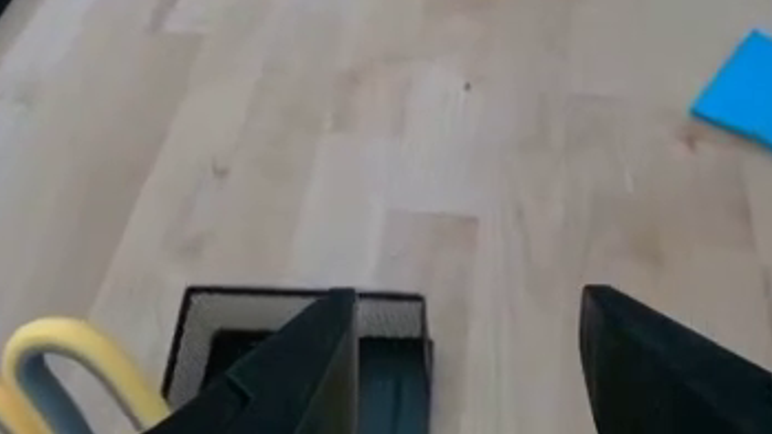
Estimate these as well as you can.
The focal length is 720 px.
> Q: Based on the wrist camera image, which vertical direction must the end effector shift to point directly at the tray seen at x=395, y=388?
down
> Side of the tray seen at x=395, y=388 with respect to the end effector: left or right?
left
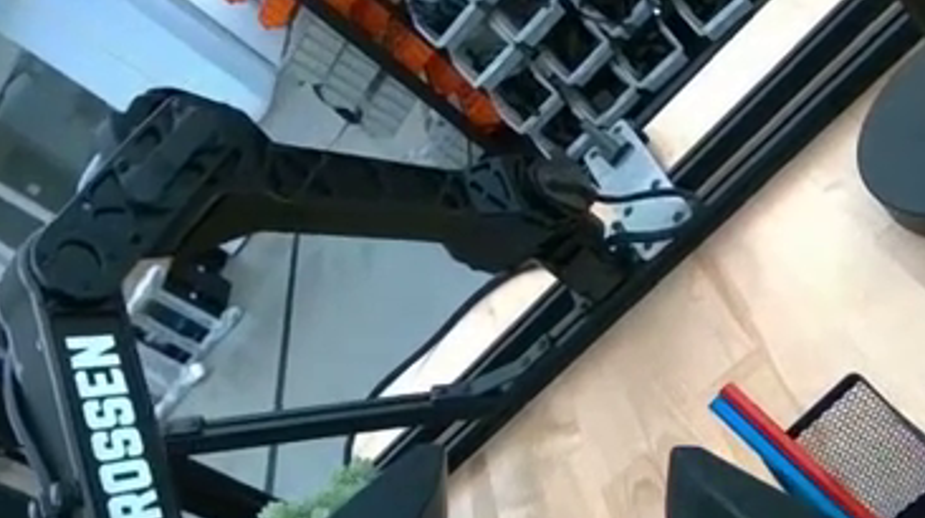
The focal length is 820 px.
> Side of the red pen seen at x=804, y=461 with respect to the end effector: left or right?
right
